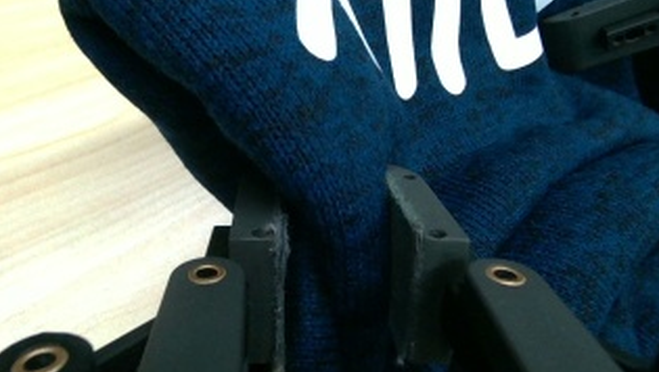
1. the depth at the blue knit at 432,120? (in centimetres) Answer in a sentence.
It's about 11.7 centimetres away.
